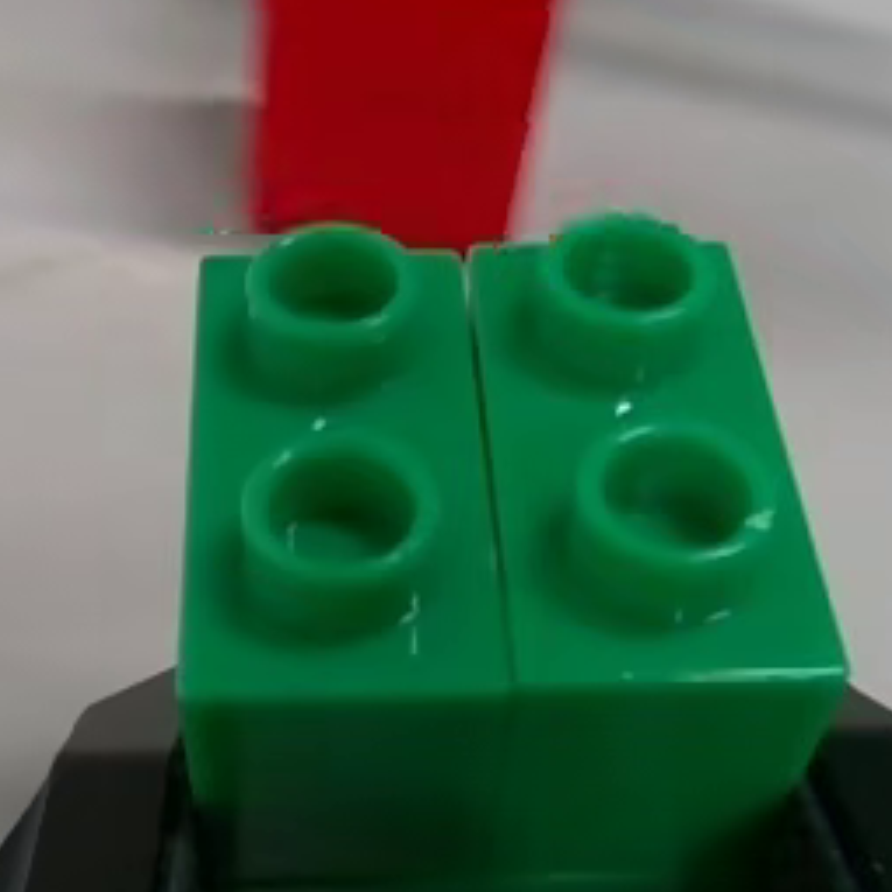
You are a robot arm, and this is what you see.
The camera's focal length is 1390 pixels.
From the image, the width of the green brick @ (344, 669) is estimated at 16 mm.
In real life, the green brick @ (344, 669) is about 39 mm long.
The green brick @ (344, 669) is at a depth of 69 mm.
